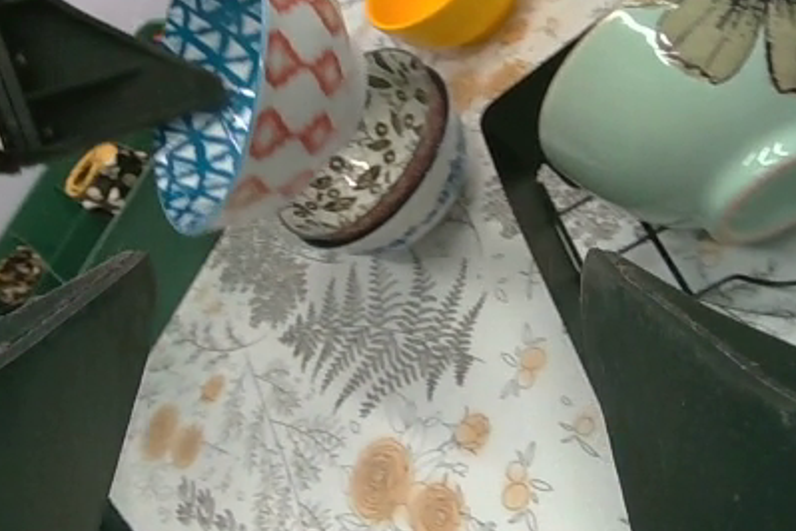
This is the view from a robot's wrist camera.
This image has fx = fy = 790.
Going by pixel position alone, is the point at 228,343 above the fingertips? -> no
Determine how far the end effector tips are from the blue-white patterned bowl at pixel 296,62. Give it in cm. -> 11.1
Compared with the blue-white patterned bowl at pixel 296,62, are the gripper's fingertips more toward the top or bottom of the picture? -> bottom
